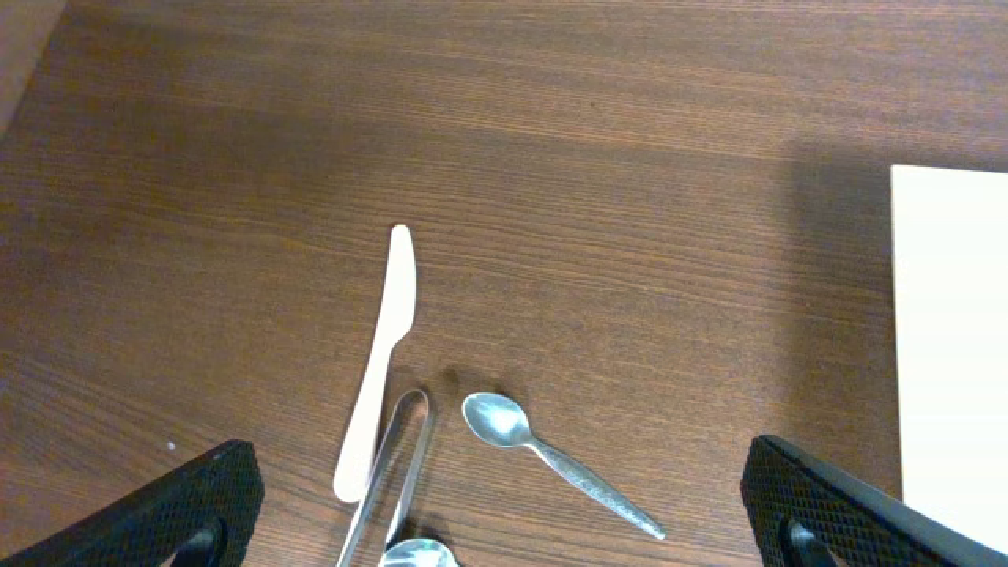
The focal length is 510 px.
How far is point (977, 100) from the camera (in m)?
0.332
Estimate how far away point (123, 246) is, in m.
0.382
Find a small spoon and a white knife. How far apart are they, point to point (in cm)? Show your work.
Small spoon: pixel (492, 411), depth ≈ 30.6 cm
White knife: pixel (394, 325), depth ≈ 33.6 cm
Offset across the image ≈ 8.2 cm
Depth offset = 33.6 − 30.6 = 3.0 cm
Straight-line distance = √(offset across the image² + depth offset²) = √(8.2² + 3.0²) = 8.7 cm
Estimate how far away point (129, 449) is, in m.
0.336
